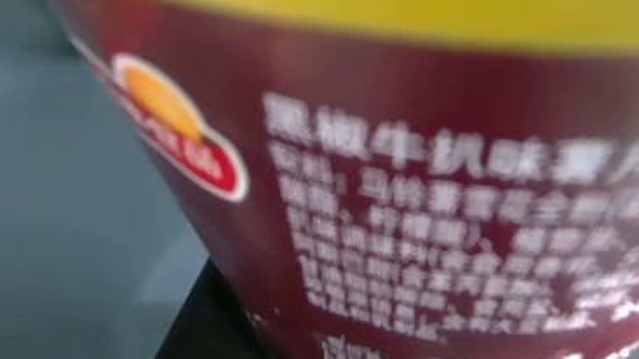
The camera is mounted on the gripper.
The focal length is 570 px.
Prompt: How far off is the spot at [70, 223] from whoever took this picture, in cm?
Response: 25.6

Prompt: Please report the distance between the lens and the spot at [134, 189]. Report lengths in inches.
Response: 10.4

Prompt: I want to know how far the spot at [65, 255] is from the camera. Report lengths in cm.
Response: 24.9

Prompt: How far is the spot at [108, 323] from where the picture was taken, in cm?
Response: 23.7

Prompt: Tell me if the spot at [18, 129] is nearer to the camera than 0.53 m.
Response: Yes.

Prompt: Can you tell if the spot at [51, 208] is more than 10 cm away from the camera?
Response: Yes.

